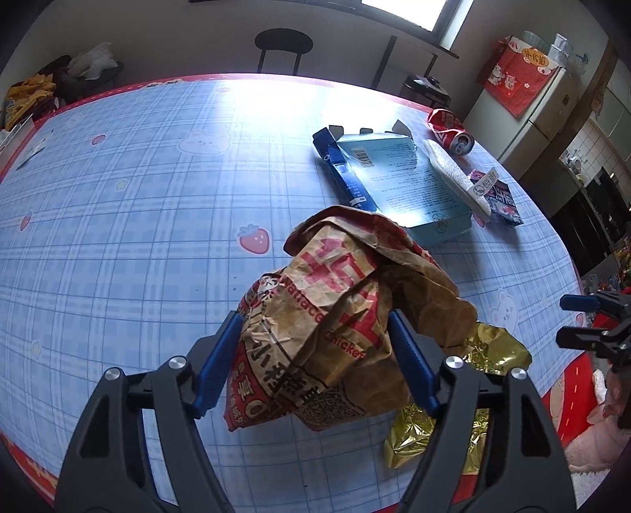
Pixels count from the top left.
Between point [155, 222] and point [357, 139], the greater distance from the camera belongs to point [357, 139].
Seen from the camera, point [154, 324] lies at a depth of 13.5cm.
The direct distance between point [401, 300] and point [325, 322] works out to 4.9cm.
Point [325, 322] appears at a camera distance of 9.2cm.
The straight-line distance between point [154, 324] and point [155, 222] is 8.9cm.
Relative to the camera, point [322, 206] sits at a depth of 22.3cm.
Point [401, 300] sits 11.8cm from the camera.
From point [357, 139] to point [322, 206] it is 10.3cm.
